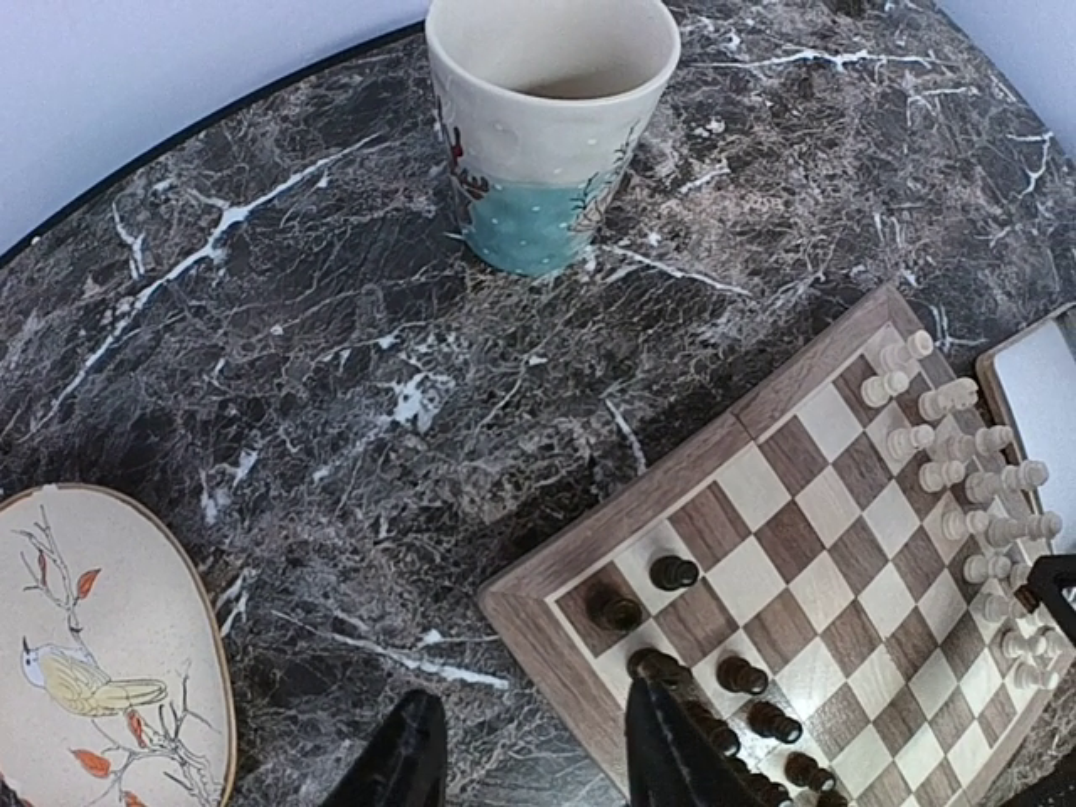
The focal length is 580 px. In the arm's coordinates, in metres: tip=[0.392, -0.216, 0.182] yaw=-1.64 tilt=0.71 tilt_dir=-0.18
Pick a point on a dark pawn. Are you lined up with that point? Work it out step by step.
Dark pawn: pixel (737, 676)
Spot straight below the gripper: (503, 634)
Error right in the picture ≈ 0.096 m
Error up in the picture ≈ -0.023 m
Picture right, in the arm's axes = (cos(yaw), sin(yaw)) = (cos(-1.64), sin(-1.64)) = (-0.069, -0.998)
Picture up, in the arm's axes = (-sin(yaw), cos(yaw)) = (0.998, -0.069)
Move = error right × picture right + error up × picture up = 0.096 × (-0.069, -0.998) + (-0.023) × (0.998, -0.069) = (-0.030, -0.094) m
New position = tip + move = (0.392, -0.216) + (-0.030, -0.094) = (0.362, -0.310) m
Length of the move = √((-0.030)² + (-0.094)²) = 0.099 m
Lined up (within 0.02 m)? 0.099 ≥ 0.02, so no
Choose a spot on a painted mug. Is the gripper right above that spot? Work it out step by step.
Painted mug: pixel (550, 84)
Spot straight below the gripper: (503, 634)
Error right in the picture ≈ 0.020 m
Error up in the picture ≈ 0.234 m
Picture right, in the arm's axes = (cos(yaw), sin(yaw)) = (cos(-1.64), sin(-1.64)) = (-0.069, -0.998)
Picture up, in the arm's axes = (-sin(yaw), cos(yaw)) = (0.998, -0.069)
Move = error right × picture right + error up × picture up = 0.020 × (-0.069, -0.998) + 0.234 × (0.998, -0.069) = (0.232, -0.036) m
New position = tip + move = (0.392, -0.216) + (0.232, -0.036) = (0.624, -0.252) m
Length of the move = √(0.232² + (-0.036)²) = 0.235 m
Lined up (within 0.02 m)? 0.235 ≥ 0.02, so no
